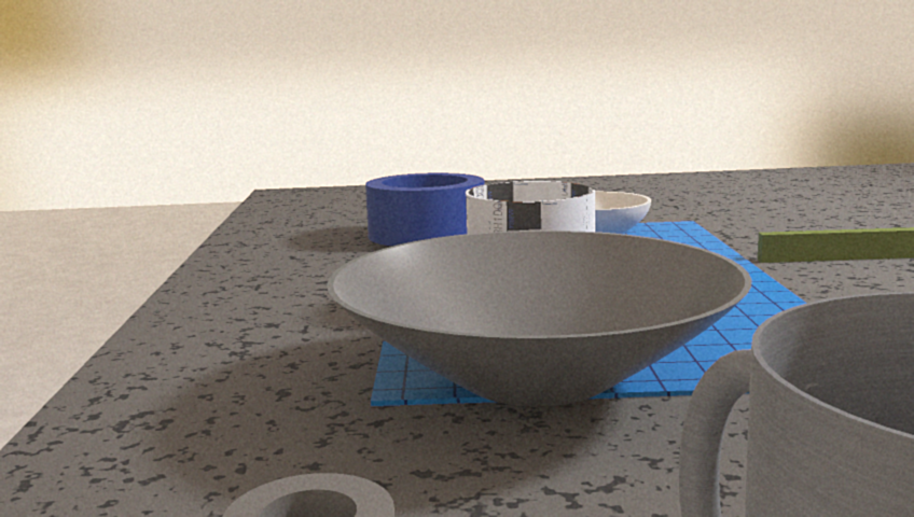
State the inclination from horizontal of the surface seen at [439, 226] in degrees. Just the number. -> 90
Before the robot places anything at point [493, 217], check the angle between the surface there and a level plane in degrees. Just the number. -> 90
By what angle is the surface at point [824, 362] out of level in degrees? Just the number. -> 90
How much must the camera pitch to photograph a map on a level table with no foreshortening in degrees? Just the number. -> 77
